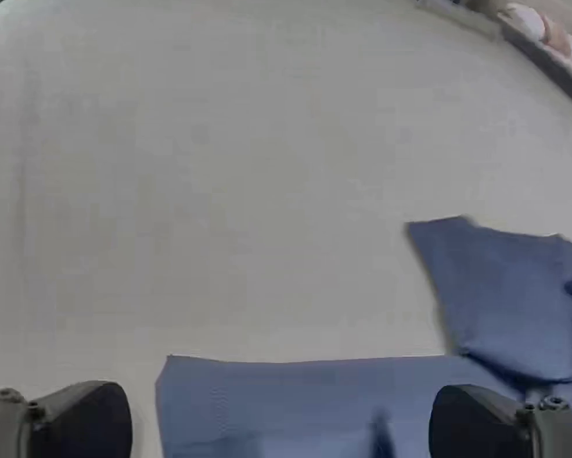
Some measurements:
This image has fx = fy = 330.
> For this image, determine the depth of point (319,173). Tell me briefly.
21.7 centimetres or so.
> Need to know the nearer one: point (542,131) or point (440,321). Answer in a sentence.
Pretty sure it's point (440,321).
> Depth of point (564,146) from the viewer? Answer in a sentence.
I'd say 39.2 centimetres.
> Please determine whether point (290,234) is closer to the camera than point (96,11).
Yes
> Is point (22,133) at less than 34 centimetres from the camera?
Yes
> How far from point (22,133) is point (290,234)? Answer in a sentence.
They're about 22.0 centimetres apart.
